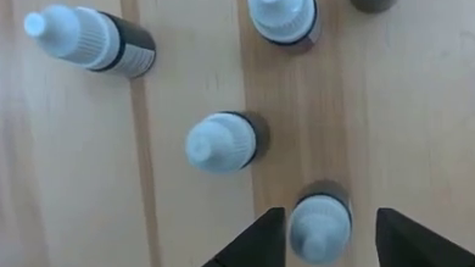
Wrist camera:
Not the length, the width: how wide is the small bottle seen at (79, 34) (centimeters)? About 1.7 cm, judging by the image.
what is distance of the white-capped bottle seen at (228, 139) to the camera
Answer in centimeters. Somewhere near 10.3 cm.
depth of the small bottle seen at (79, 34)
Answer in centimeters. 10.7 cm.
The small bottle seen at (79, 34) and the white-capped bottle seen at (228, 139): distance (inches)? The distance is about 2.0 in.
